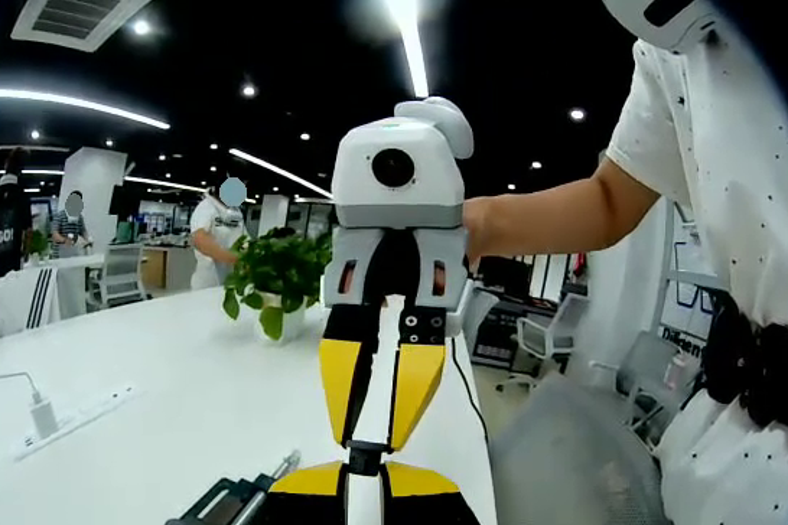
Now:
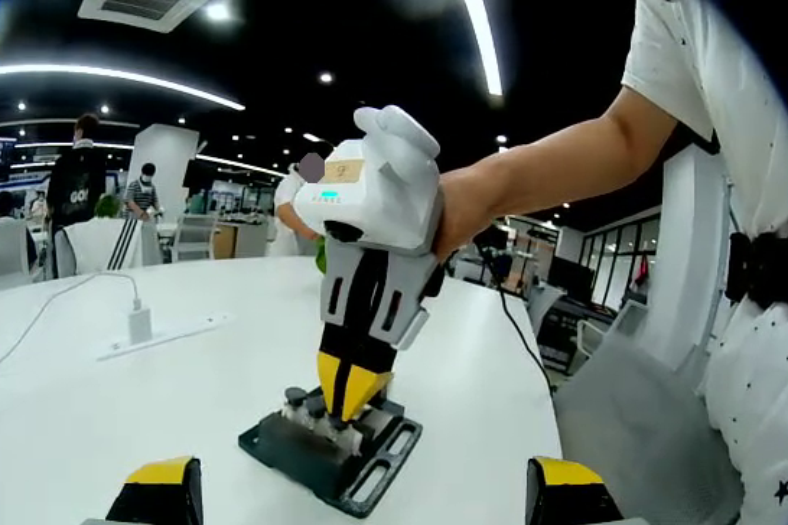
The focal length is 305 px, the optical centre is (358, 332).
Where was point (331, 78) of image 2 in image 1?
[254, 91]
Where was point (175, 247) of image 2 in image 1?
[103, 280]
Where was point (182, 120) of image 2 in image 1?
[110, 142]
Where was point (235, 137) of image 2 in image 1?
[162, 157]
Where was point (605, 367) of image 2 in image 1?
[549, 409]
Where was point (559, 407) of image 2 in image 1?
[496, 456]
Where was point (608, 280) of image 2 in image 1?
[544, 272]
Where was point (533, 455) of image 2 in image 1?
out of view
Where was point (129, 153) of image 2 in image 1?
[59, 179]
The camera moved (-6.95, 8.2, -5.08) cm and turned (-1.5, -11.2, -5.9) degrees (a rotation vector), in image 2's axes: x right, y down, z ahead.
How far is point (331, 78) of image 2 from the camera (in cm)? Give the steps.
In image 1: (254, 91)
Lens distortion: too large to triangulate
Estimated depth: about 291.2 cm
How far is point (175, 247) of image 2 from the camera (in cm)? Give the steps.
In image 1: (103, 280)
Lens distortion: too large to triangulate
Estimated depth: about 267.6 cm
